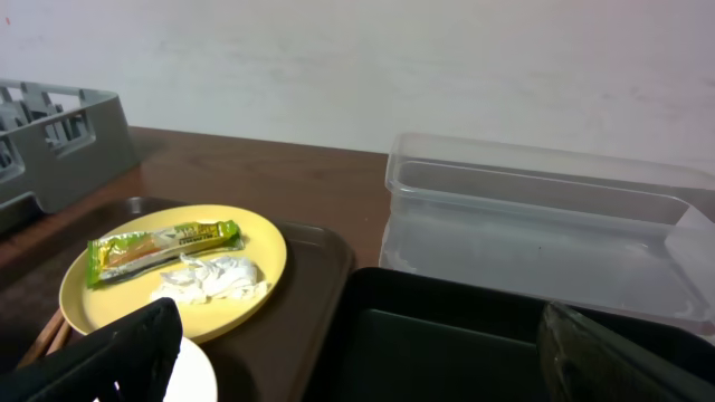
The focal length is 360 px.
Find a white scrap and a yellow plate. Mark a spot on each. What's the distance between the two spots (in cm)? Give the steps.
White scrap: at (221, 278), depth ~ 31.4 cm
Yellow plate: at (93, 307), depth ~ 29.2 cm
Offset in the image plane ~ 10.0 cm
Depth offset = 31.4 - 29.2 = 2.2 cm
Distance = sqrt(offset in the image plane**2 + depth offset**2) = sqrt(10.0**2 + 2.2**2) = 10.2 cm
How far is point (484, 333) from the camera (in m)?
0.300
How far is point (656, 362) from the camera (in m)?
0.064
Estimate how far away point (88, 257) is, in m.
0.324
